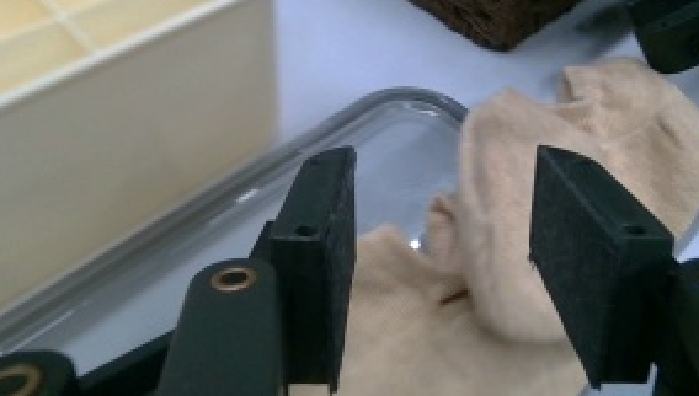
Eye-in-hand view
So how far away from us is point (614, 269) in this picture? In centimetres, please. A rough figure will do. Close to 7 centimetres.
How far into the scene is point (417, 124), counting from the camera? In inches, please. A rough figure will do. I'd estimate 9 inches.
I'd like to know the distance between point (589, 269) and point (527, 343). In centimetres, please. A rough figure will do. 9 centimetres or so.
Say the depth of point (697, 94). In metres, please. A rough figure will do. Depth: 0.24 metres.
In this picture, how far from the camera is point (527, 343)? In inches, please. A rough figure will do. 6 inches from the camera.
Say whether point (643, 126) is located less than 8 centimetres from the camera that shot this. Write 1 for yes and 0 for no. 0
